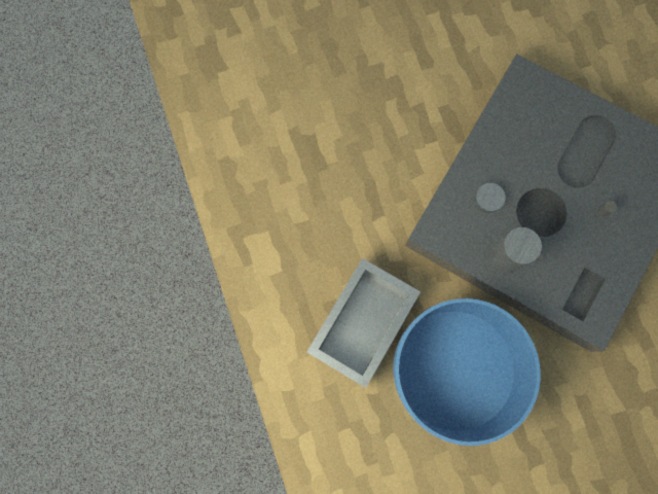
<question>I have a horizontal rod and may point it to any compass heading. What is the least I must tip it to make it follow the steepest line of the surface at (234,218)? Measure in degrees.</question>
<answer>0 deg</answer>
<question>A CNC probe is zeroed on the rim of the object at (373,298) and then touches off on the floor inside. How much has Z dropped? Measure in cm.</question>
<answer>3.4 cm</answer>
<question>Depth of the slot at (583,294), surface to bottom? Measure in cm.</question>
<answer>1.4 cm</answer>
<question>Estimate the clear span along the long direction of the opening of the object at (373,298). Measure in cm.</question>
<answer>7.7 cm</answer>
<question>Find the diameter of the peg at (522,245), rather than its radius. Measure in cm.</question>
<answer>2.9 cm</answer>
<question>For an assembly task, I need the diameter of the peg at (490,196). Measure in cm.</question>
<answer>2.5 cm</answer>
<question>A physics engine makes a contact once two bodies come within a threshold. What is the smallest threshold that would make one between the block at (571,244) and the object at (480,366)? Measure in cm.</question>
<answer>2.0 cm</answer>
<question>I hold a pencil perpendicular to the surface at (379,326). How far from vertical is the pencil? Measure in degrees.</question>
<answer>0 deg</answer>
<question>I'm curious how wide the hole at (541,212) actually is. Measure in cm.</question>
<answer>4.3 cm</answer>
